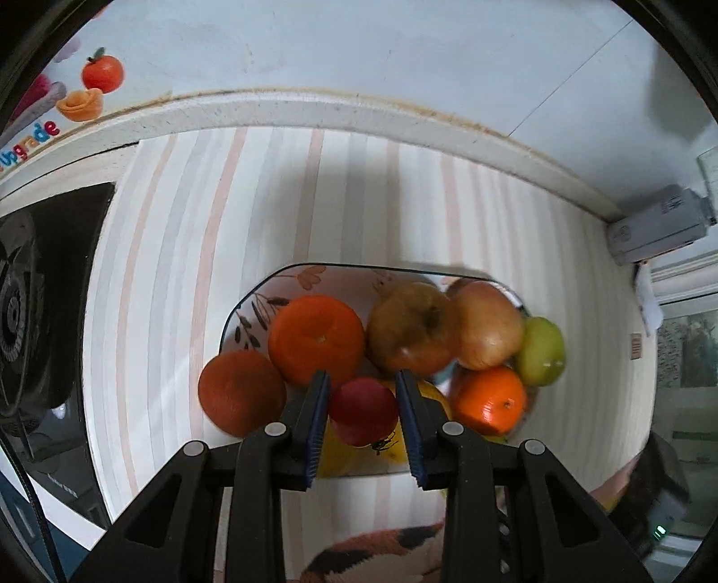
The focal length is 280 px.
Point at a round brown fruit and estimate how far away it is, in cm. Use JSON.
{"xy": [412, 326], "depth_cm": 16.4}
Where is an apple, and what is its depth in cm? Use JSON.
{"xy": [542, 355], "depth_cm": 18.1}
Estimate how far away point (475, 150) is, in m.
0.26
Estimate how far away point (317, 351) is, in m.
0.16
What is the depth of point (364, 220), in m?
0.24
